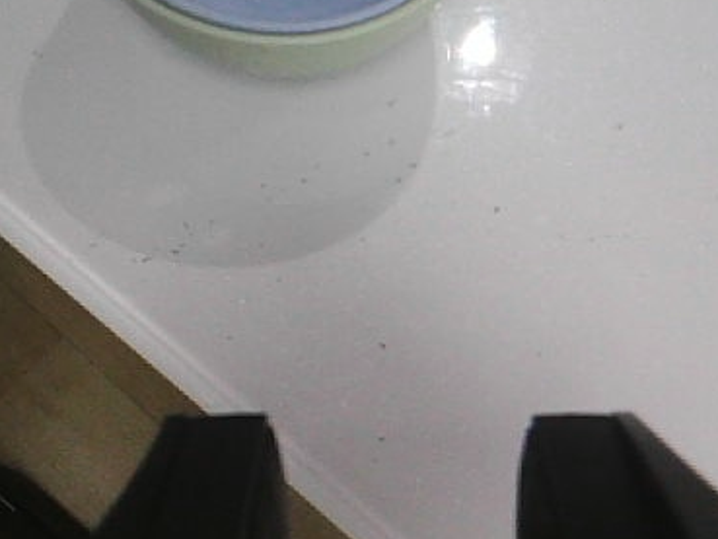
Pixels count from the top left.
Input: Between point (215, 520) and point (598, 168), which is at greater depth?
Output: Point (598, 168)
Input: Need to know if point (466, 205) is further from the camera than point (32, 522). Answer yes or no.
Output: No
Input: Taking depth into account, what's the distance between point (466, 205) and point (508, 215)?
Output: Approximately 15 millimeters
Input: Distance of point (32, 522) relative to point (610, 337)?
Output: Approximately 808 millimeters
